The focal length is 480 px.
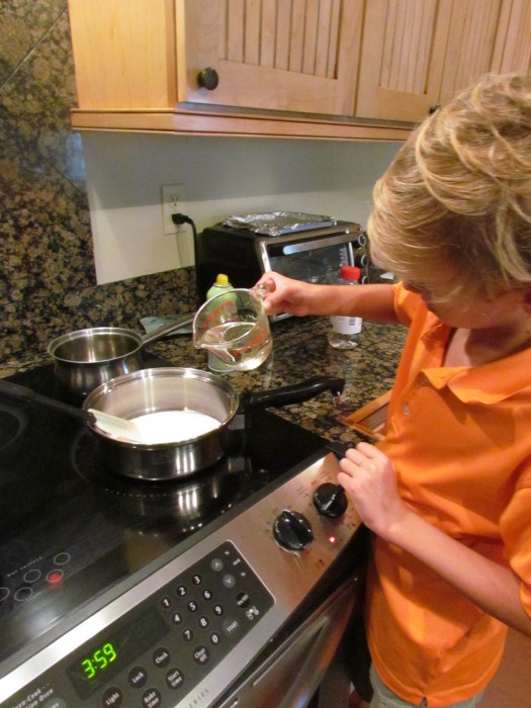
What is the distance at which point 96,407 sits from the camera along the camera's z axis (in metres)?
0.73

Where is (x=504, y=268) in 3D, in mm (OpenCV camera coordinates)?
(211, -75, 426)

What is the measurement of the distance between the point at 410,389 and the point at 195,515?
0.32 m

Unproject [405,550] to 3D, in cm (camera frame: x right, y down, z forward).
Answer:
(17, 24, 58)

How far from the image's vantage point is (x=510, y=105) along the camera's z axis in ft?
1.36

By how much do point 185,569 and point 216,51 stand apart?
0.67m

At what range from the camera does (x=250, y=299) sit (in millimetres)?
886

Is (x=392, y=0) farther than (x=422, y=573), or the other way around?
(x=392, y=0)

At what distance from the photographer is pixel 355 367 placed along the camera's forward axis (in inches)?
39.8

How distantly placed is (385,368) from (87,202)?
0.70 metres

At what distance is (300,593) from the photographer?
555 mm

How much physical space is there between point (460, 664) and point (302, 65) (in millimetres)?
939

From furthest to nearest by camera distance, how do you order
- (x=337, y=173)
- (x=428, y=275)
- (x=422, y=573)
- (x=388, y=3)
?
(x=337, y=173) → (x=388, y=3) → (x=422, y=573) → (x=428, y=275)

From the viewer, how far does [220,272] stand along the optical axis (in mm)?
1160

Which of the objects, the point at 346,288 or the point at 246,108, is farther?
the point at 346,288

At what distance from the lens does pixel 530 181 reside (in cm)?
39

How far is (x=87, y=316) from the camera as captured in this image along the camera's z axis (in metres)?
1.05

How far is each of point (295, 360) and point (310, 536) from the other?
49 centimetres

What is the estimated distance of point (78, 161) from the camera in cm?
94

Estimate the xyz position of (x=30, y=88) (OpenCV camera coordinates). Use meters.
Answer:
(-0.41, -0.47, 0.85)

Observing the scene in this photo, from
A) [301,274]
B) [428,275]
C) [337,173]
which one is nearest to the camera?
[428,275]

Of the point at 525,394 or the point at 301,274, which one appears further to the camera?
the point at 301,274

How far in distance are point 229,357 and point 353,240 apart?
22.4 inches
